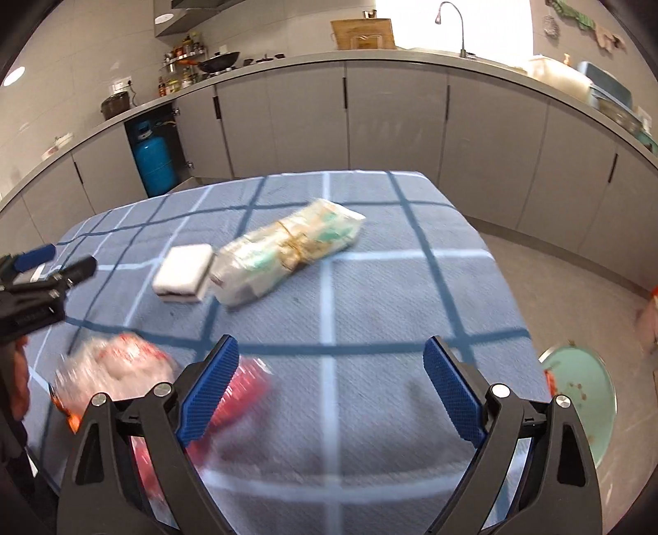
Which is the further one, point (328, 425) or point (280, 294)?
point (280, 294)

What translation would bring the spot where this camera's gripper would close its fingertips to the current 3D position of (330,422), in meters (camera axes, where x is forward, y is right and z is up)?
(0.013, -0.001, -0.060)

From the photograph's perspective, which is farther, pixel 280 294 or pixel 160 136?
pixel 160 136

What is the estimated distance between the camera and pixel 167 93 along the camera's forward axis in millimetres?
1294

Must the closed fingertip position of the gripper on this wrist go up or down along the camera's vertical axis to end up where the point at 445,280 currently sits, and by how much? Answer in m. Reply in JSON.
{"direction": "up", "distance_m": 0.027}

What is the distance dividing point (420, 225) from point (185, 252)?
266 millimetres

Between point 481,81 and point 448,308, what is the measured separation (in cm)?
97.1

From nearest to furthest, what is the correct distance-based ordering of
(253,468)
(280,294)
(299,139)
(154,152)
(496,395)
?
(496,395), (253,468), (280,294), (299,139), (154,152)

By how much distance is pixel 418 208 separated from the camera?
31.4cm

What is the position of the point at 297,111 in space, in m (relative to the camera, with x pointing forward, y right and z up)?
(1.049, -0.159, 0.768)

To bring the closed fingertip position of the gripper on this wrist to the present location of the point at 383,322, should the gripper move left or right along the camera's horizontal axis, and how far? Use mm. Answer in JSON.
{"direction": "right", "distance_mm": 42}

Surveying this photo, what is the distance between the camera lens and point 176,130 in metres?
1.48

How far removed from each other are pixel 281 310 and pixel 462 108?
1012 millimetres

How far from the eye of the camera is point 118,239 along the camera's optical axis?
327 millimetres

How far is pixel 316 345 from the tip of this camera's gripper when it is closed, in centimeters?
6.1

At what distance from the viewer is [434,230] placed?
10.90 inches

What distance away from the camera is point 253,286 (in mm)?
209

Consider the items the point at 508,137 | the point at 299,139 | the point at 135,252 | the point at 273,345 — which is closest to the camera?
the point at 273,345

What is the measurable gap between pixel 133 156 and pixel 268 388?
194.8 cm

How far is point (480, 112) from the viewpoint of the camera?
27.86 inches

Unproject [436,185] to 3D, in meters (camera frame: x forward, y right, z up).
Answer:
(1.022, 0.475, 0.379)

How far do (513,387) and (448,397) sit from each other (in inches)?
4.41

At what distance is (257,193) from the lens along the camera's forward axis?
365 millimetres

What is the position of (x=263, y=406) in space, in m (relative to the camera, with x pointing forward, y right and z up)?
(0.150, -0.045, -0.092)

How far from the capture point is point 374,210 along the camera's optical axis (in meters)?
0.32

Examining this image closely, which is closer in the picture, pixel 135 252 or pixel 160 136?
pixel 135 252

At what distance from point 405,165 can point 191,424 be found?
115.7 centimetres
